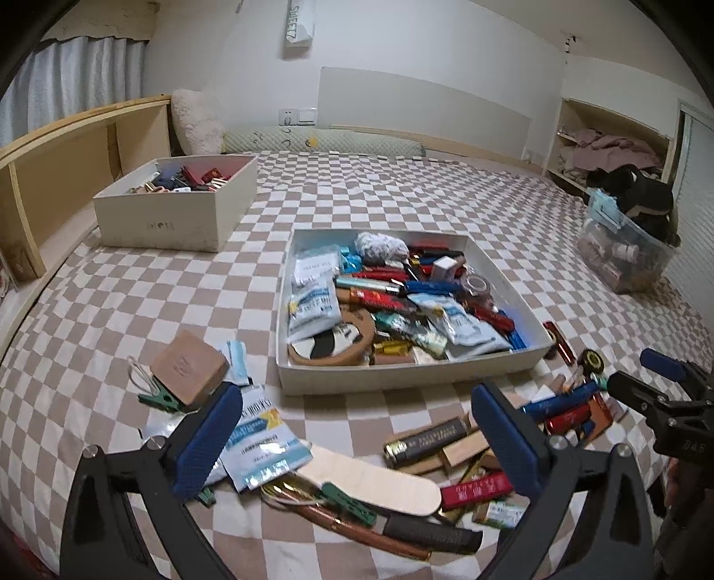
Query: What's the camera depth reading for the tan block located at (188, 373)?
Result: about 8.8 inches
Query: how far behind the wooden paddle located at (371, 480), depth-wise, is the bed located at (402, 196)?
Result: about 19.9 inches
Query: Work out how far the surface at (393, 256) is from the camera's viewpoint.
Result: about 16.7 inches
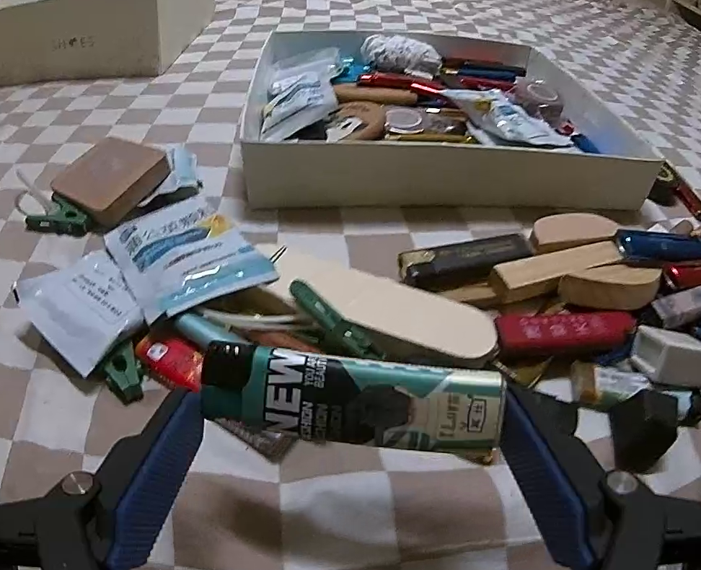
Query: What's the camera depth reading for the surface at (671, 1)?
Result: about 44.6 inches
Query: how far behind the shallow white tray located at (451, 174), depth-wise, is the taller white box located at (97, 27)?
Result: about 4.8 inches
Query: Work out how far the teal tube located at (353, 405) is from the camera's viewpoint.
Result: about 4.2 inches
